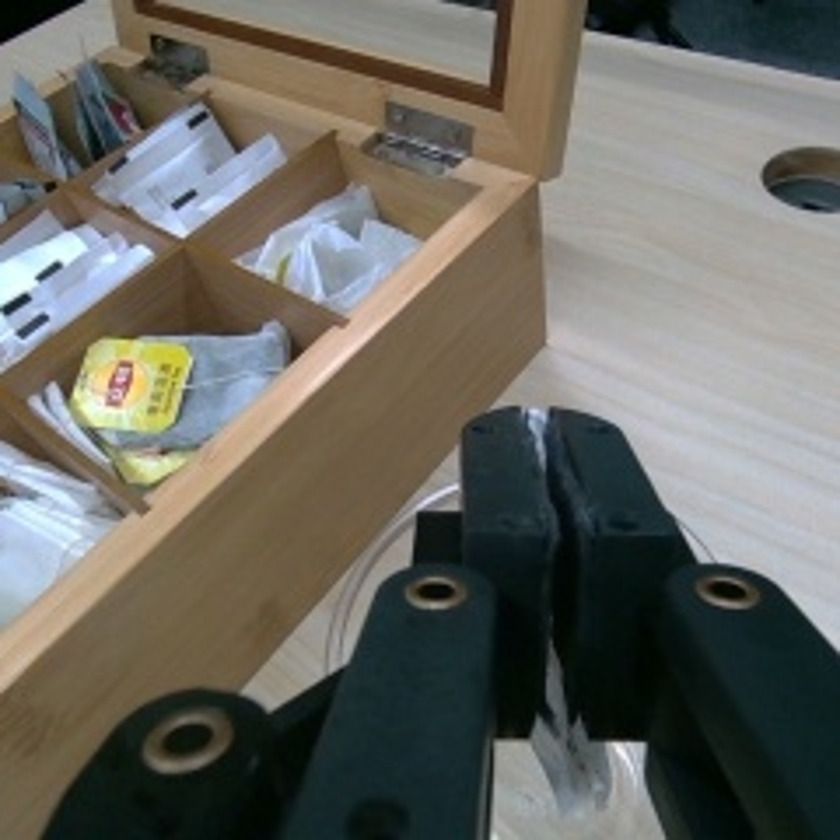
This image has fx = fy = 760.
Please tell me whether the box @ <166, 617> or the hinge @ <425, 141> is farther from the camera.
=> the hinge
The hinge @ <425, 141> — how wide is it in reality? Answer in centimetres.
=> 1.9 cm
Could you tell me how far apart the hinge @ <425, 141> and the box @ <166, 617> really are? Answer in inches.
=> 6.7 in
